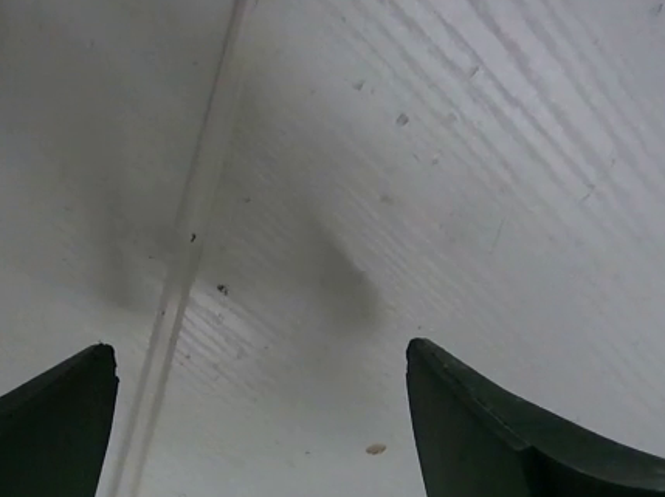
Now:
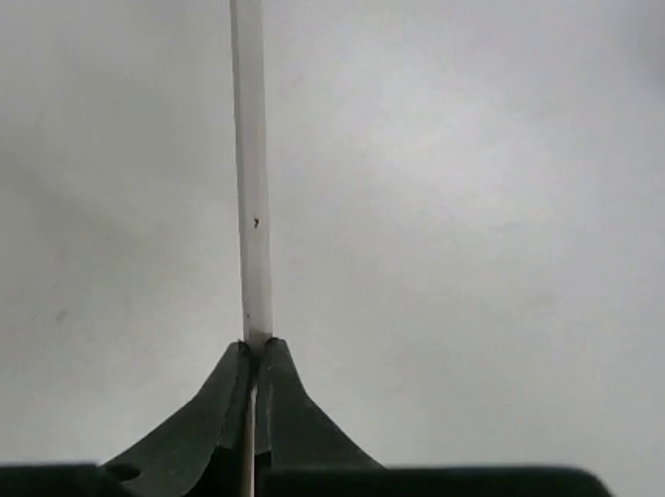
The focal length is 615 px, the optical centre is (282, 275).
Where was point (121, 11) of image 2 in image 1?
out of view
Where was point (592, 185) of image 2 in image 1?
out of view
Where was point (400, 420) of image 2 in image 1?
out of view
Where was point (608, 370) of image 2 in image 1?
out of view
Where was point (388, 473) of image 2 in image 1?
on the gripper
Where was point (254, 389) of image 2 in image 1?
on the gripper
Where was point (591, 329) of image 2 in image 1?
out of view
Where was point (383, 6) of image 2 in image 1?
out of view
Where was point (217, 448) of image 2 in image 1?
on the gripper
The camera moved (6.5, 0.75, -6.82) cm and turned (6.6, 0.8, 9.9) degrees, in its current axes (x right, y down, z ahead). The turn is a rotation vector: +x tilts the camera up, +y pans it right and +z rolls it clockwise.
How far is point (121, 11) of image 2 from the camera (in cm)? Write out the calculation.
Same point in image 1: out of view, so can't triangulate
Depth by eye ≈ 19.6 cm
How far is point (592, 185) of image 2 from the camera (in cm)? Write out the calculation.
Same point in image 1: out of view, so can't triangulate
Depth by eye ≈ 23.1 cm
